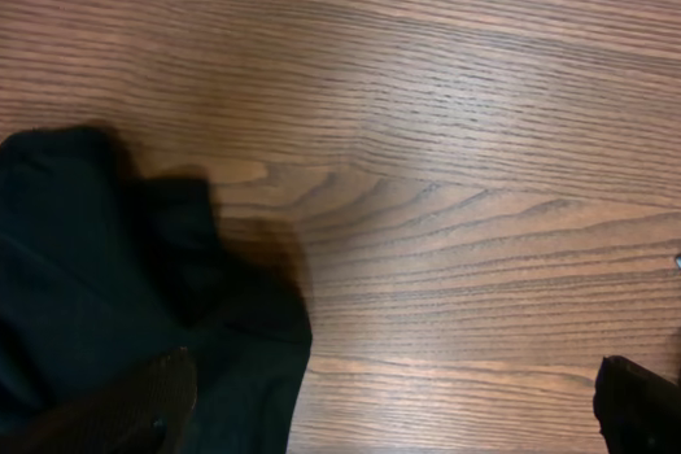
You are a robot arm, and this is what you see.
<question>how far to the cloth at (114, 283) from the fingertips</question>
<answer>7.9 inches</answer>
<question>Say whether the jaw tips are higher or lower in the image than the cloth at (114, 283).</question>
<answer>lower</answer>
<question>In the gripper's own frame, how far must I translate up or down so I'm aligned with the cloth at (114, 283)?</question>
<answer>down 2.3 inches</answer>
